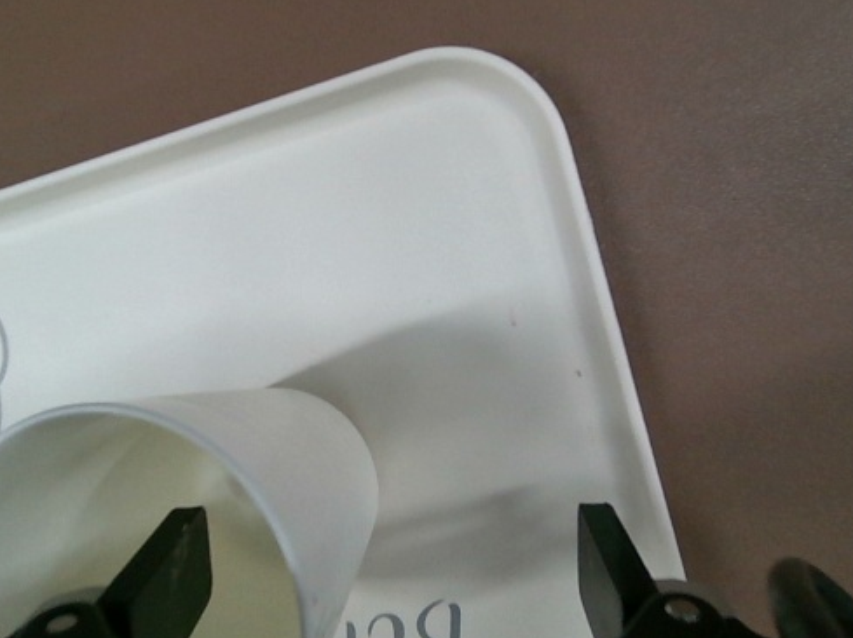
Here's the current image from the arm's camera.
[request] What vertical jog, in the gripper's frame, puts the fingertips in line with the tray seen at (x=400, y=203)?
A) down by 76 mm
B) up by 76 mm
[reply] B) up by 76 mm
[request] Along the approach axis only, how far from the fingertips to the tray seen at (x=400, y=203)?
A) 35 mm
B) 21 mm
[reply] A) 35 mm
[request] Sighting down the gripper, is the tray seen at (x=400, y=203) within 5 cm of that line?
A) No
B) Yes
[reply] A) No
